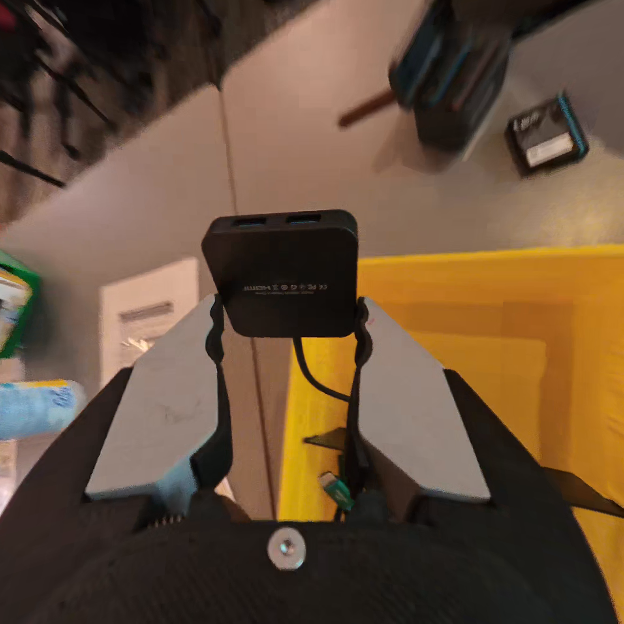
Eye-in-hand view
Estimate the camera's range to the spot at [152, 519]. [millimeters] 57 mm.
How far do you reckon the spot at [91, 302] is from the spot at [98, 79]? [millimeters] 2331 mm.
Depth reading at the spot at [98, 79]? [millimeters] 2034 mm.
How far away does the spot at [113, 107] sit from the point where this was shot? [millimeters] 1936 mm.
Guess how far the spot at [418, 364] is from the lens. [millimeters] 95 mm.
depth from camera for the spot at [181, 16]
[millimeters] 1771 mm.
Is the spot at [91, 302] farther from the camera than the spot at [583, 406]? Yes.
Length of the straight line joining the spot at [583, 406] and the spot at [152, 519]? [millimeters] 297 mm.
